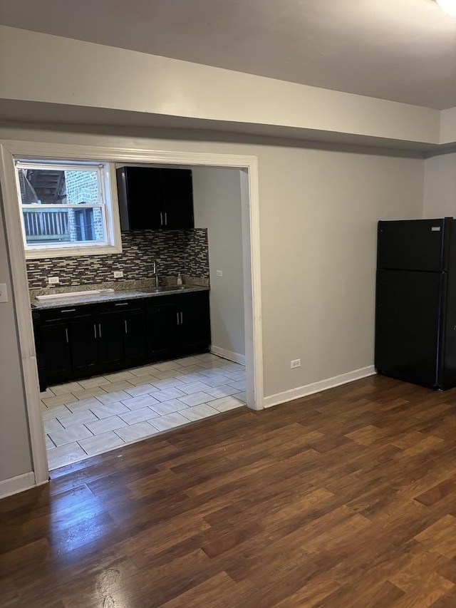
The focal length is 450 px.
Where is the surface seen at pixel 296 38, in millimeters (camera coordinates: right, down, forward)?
(381, -1469, 2492)

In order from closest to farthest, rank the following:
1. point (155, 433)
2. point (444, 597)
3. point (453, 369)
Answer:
point (444, 597), point (155, 433), point (453, 369)

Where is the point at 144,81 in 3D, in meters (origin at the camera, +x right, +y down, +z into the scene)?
(-0.50, -1.33, 2.70)

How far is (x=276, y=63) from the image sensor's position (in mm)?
2883

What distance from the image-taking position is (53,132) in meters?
2.85

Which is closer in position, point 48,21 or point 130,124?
point 48,21

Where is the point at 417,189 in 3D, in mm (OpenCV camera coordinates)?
(2095, -1271, 4980)

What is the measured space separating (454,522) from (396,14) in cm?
267

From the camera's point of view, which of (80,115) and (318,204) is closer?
(80,115)

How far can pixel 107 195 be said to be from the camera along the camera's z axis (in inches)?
220

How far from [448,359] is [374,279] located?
1061mm

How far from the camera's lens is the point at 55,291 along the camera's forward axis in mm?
5258

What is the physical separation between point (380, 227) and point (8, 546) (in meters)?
4.07

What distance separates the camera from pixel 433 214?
501 centimetres

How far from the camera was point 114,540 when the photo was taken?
7.85 feet

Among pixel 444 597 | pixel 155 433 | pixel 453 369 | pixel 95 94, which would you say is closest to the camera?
pixel 444 597

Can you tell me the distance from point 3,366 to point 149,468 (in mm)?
1175

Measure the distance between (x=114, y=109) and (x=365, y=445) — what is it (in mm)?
2827

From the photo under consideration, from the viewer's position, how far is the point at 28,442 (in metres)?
2.93

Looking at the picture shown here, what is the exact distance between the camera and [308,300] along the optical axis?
4238 mm

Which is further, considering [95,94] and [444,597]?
[95,94]

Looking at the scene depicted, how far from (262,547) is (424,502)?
1014mm

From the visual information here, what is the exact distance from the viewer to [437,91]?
3717 millimetres
